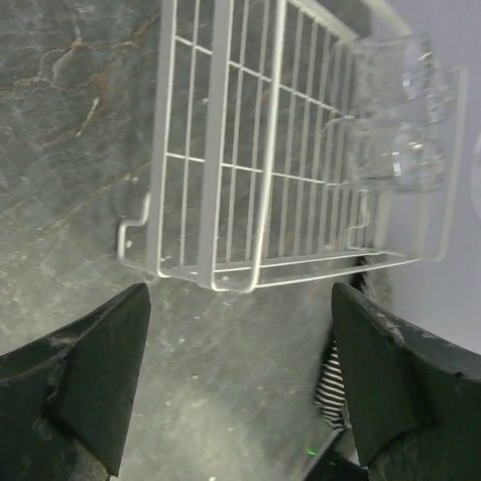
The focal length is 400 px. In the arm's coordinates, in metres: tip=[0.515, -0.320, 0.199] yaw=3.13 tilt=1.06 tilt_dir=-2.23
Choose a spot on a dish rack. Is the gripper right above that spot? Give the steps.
Dish rack: pixel (240, 68)
Spot straight below the gripper: (47, 248)
Error right in the picture: about 0.194 m
Error up in the picture: about 0.163 m
Picture right, in the arm's axes = (cos(yaw), sin(yaw)) = (cos(3.13), sin(3.13)) = (-1.000, 0.012)
Picture up, in the arm's axes = (-sin(yaw), cos(yaw)) = (-0.012, -1.000)
Move = error right * picture right + error up * picture up = 0.194 * (-1.000, 0.012) + 0.163 * (-0.012, -1.000) = (-0.196, -0.161) m
Target = tip + move = (0.515, -0.320) + (-0.196, -0.161) = (0.319, -0.481) m
Length of the move = sqrt((-0.196)^2 + (-0.161)^2) = 0.254 m
Lined up (within 0.02 m)? 0.254 >= 0.02, so no
